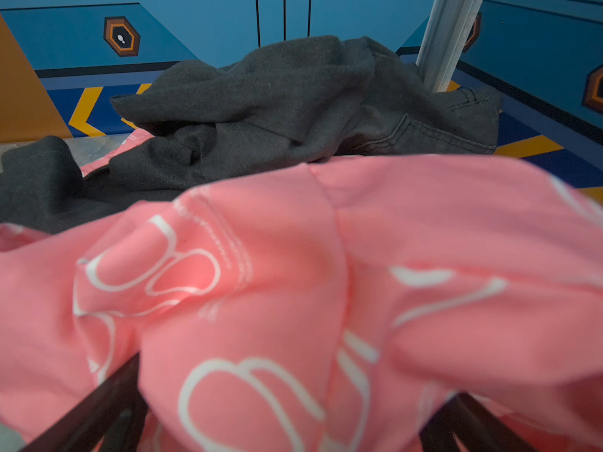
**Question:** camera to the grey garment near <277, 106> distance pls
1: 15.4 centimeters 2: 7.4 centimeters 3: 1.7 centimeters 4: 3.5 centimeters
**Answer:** 1

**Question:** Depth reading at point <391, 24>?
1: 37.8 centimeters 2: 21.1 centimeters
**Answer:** 1

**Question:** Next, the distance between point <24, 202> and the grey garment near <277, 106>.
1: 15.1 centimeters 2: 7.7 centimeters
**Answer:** 1

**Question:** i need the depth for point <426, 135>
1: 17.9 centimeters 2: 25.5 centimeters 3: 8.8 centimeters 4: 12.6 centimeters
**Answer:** 2

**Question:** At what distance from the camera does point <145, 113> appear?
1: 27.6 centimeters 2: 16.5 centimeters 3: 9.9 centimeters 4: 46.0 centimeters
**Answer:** 2

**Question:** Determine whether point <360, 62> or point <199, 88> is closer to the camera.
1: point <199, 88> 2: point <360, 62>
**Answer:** 1

